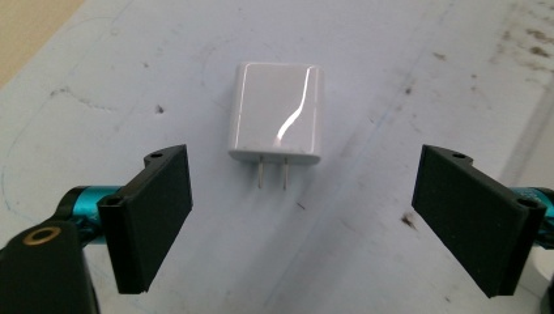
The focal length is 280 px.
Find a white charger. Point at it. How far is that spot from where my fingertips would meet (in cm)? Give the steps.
Where the fingertips would meet: pixel (301, 175), depth ~ 11.4 cm
White charger: pixel (277, 113), depth ~ 14.0 cm
Forward = object depth - fingertip depth = 14.0 - 11.4 = 2.6 cm
Right of the fingertips ~ -0.9 cm
Down from the fingertips ~ -2.9 cm
Straight-line distance = sqrt(forward**2 + right**2 + down**2) = sqrt(2.6**2 + (-0.9)**2 + (-2.9)**2) = 4.0 cm
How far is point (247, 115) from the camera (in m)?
0.140
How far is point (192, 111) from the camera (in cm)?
17.1
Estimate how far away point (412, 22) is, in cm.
18.0
